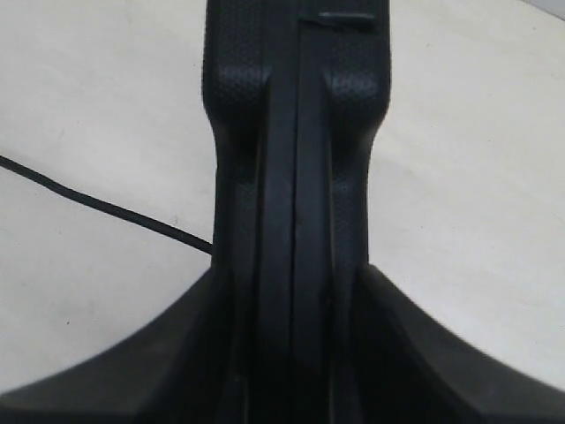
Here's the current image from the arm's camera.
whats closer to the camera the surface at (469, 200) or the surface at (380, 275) the surface at (380, 275)
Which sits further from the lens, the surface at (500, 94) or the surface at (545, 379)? the surface at (500, 94)
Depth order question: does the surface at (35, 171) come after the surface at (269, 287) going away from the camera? yes
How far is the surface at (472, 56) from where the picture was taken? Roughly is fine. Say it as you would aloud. fifteen inches
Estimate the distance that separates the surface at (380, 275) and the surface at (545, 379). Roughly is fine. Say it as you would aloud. eleven inches
